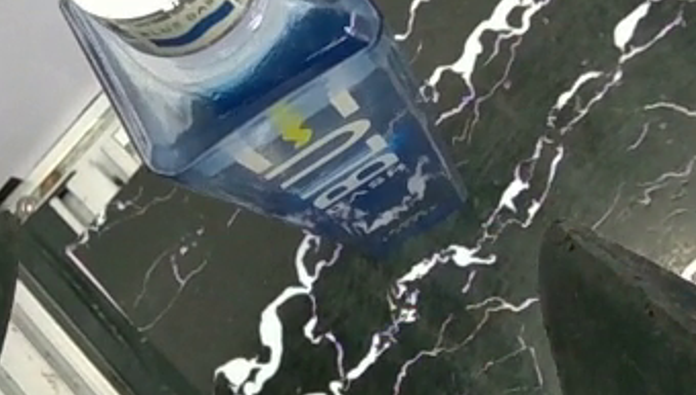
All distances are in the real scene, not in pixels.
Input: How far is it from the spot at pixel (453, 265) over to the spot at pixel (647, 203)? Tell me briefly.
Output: Approximately 96 mm.
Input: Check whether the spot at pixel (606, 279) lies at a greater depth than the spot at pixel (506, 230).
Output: No.
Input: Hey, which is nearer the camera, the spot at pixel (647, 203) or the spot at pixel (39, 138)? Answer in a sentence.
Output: I'd say the spot at pixel (647, 203).
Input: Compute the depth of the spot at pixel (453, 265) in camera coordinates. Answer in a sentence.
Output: I'd say 443 mm.
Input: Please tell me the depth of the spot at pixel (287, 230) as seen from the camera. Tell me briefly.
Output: About 461 mm.
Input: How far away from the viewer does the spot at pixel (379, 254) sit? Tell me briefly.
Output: About 439 mm from the camera.
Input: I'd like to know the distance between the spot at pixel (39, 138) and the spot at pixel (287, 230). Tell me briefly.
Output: Roughly 172 mm in a straight line.
